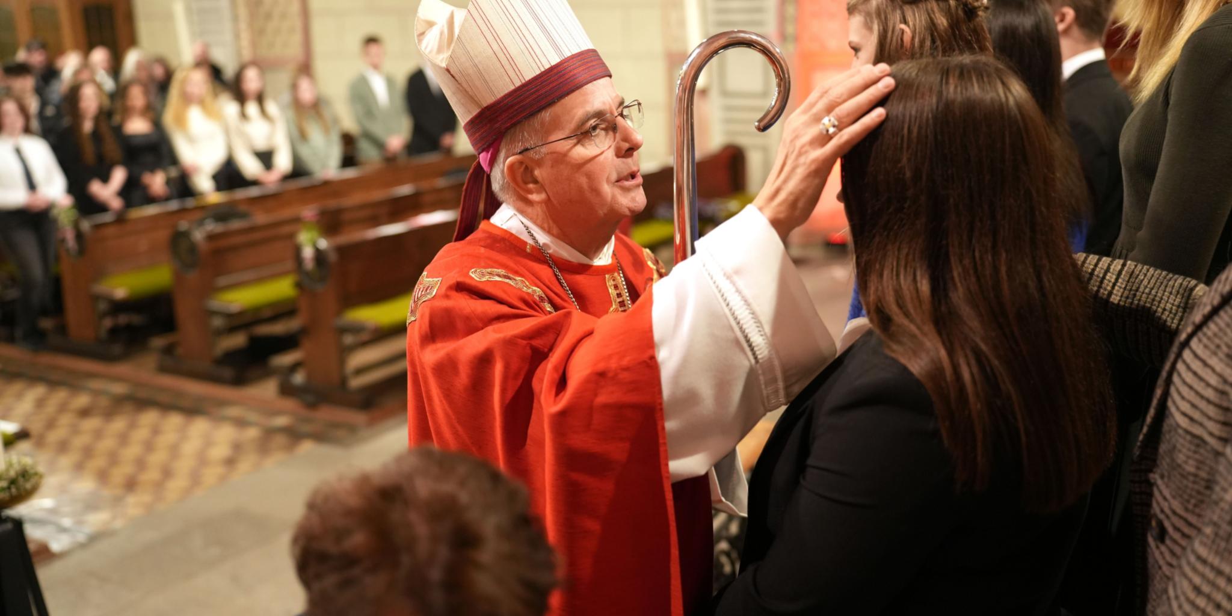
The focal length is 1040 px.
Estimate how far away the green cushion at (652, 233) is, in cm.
719.1
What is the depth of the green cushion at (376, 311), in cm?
527.3
